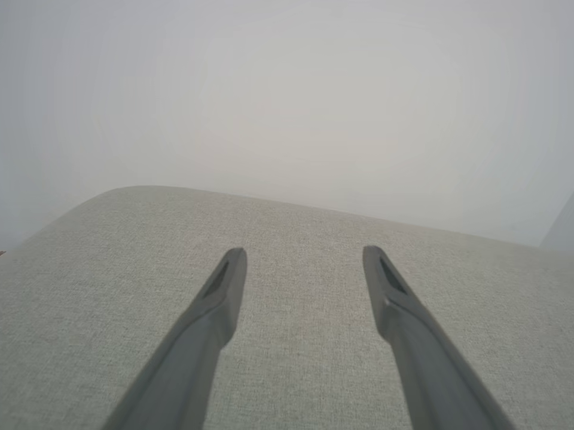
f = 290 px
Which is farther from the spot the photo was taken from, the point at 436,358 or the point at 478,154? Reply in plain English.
Of the point at 436,358 and the point at 478,154, the one farther from the camera is the point at 478,154.
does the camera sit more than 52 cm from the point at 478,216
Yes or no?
Yes
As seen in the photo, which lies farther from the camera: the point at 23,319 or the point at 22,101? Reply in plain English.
For the point at 23,319 versus the point at 22,101, the deeper object is the point at 22,101.
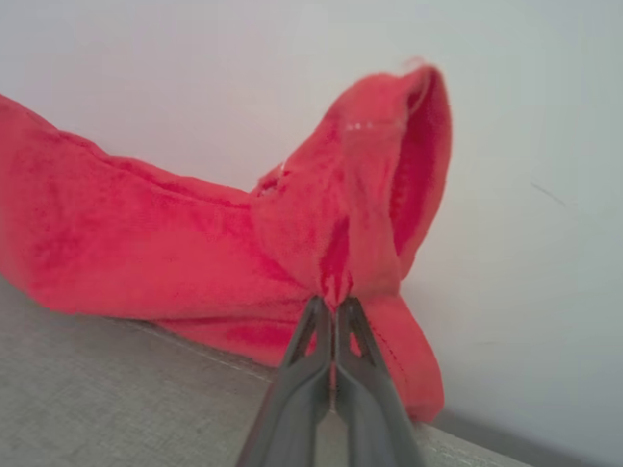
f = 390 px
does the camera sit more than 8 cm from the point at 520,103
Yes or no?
Yes
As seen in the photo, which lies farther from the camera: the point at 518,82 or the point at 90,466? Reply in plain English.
For the point at 518,82 versus the point at 90,466, the deeper object is the point at 518,82.
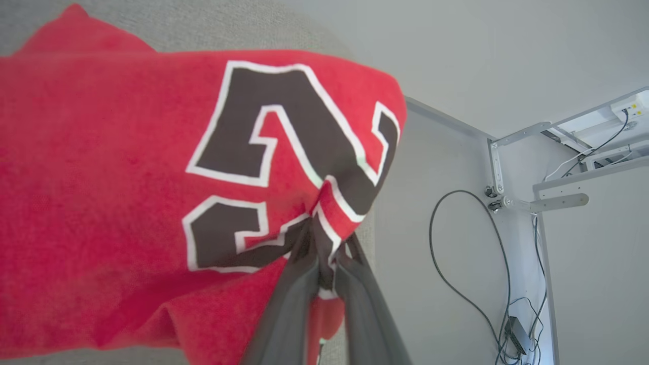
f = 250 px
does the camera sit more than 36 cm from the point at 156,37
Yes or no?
No
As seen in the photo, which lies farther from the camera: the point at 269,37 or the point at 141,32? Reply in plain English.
For the point at 269,37 versus the point at 141,32, the deeper object is the point at 269,37.
